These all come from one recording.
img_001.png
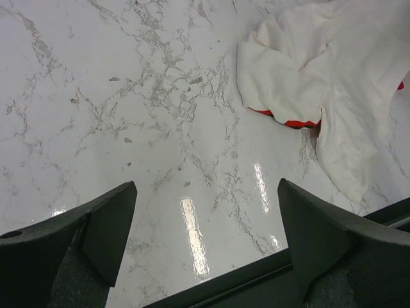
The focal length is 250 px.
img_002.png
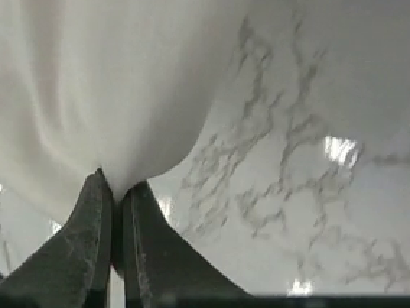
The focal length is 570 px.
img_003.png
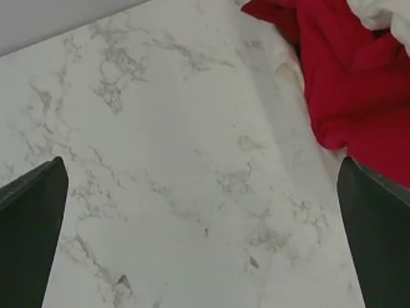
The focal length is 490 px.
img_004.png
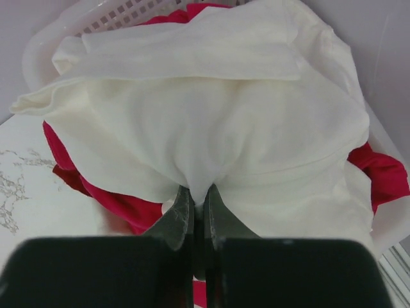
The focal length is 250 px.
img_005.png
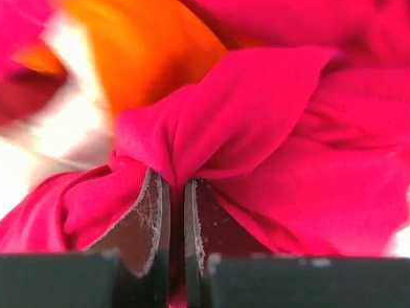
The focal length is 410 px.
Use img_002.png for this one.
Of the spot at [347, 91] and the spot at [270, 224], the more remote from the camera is the spot at [270, 224].
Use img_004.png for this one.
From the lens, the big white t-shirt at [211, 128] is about 13.7 centimetres away.
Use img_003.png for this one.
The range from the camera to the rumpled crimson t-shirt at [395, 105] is 39.9 centimetres.
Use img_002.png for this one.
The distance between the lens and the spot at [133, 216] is 11.2 centimetres.
